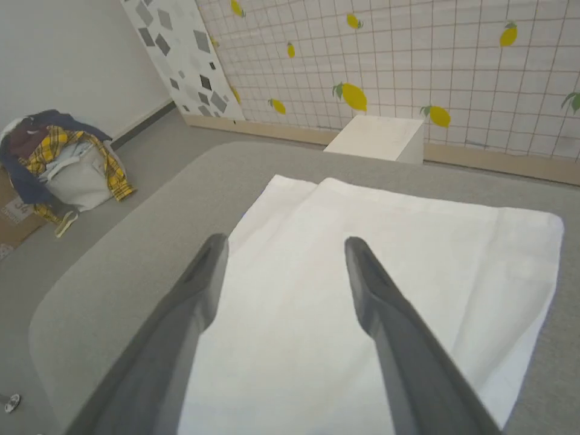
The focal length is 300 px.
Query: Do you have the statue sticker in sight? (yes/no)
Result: No
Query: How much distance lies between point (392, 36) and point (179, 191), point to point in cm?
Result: 64.0cm
